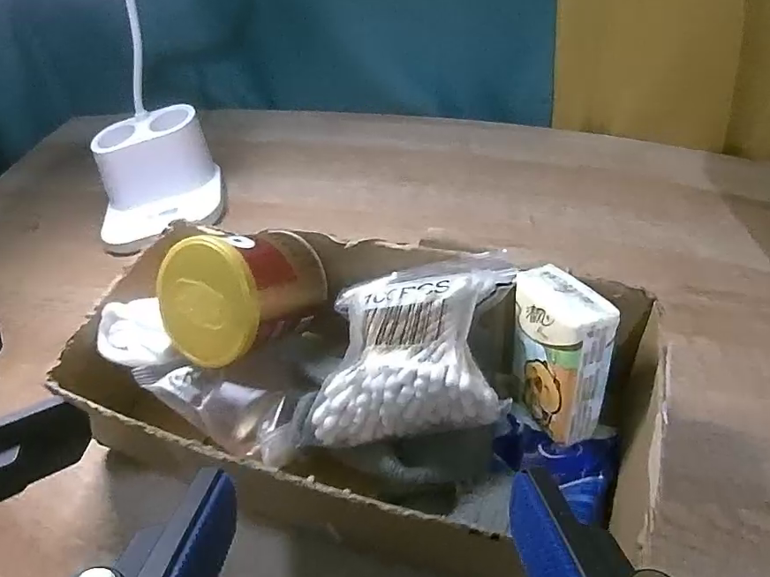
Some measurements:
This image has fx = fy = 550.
Query: What's the straight distance from the lit lamp @ <161, 186> over to the table @ <470, 178>?
Result: 24.6cm
Query: What's the straight distance from the tissue pack @ <562, 355> over to the can @ <237, 296>?
Result: 12.8cm
Query: How much length does the can @ <237, 296> have?
Result: 7.7cm
Query: is the can @ <237, 296> thinner than 4cm across
Result: Nope
Query: quick check: the can @ <237, 296> or the table @ <470, 178> closer to cam?
Result: The can
Query: hey which is further back, the tissue pack @ <562, 355> or the lit lamp @ <161, 186>
Result: The lit lamp
